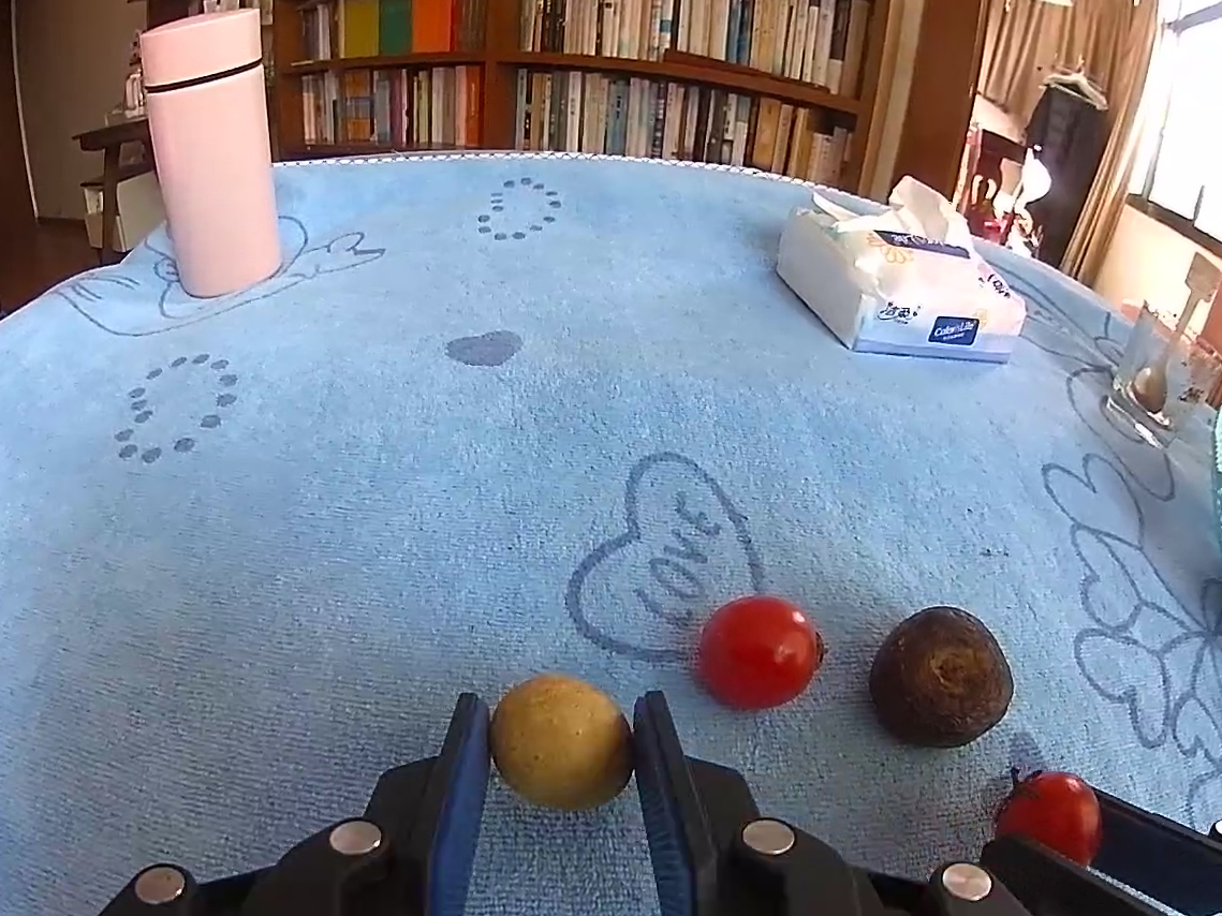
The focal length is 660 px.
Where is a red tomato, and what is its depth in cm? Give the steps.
Location: (761, 651)
Opposite edges: (714, 696), (800, 610)
Apparent size = √((800 - 714)² + (696 - 610)²) = 122 px
Actual size ≈ 2.9 cm
Depth = focal length · actual size / apparent size = 660 · 2.9 / 122 = 15.7 cm
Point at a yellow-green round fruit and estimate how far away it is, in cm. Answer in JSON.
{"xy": [558, 734], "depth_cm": 11.4}
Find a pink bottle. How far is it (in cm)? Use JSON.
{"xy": [206, 60], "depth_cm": 21.6}
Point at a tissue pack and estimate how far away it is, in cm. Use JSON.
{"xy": [898, 283], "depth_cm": 27.4}
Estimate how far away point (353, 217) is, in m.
0.37
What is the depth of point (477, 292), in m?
0.30
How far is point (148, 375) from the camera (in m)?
0.23
